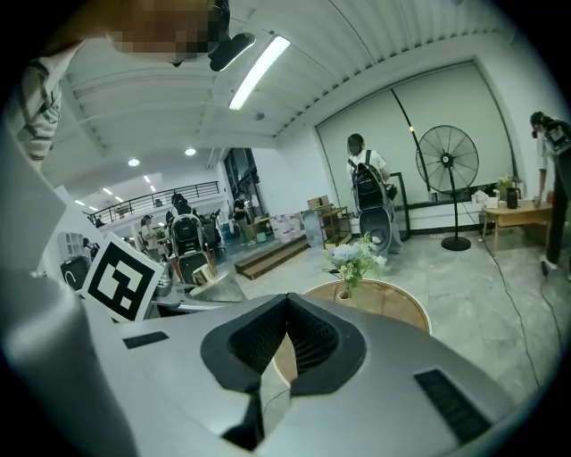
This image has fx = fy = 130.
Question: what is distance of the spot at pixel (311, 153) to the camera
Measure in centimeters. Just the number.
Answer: 271.4

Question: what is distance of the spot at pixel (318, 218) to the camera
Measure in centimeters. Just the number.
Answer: 235.1

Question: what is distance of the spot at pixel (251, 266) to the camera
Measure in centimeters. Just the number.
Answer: 233.6

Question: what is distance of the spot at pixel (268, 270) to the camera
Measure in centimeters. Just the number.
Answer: 219.2

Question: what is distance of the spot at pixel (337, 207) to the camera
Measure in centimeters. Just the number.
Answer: 278.7

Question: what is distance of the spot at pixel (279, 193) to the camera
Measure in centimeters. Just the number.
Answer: 384.1

